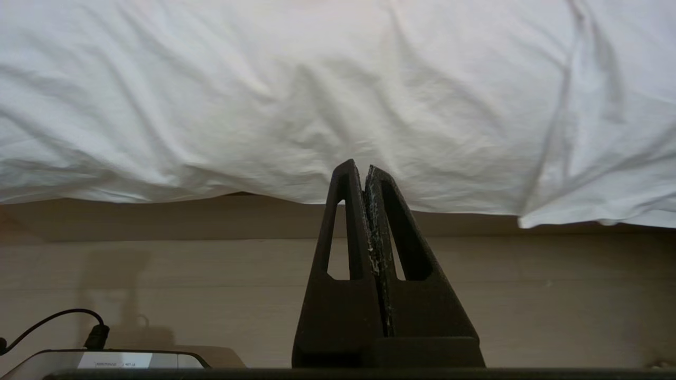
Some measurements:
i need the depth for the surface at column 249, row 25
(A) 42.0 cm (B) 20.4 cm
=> A
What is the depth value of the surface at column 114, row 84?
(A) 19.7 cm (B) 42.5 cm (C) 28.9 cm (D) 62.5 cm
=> B
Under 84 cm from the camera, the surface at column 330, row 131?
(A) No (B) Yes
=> B
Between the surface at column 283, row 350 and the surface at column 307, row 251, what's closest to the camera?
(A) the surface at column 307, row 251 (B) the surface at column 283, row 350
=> B
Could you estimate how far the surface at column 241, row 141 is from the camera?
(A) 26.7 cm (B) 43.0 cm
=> B
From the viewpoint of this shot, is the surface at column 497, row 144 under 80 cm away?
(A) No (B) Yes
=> B
